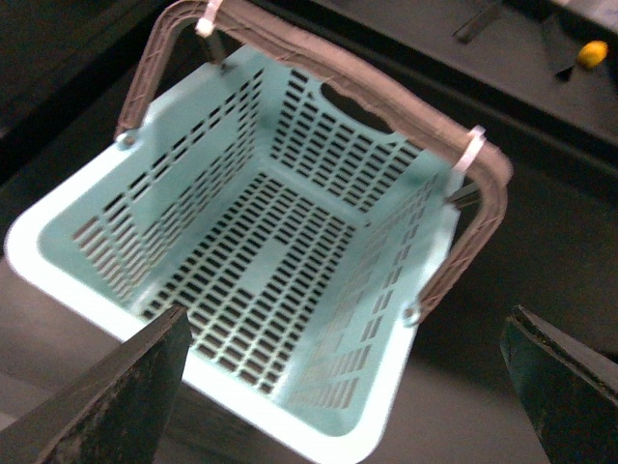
- The handle @ column 288, row 43: offset from the fingertips, in the hand frame?
- Head 2.3 centimetres to the left, 5.2 centimetres up and 22.0 centimetres forward.
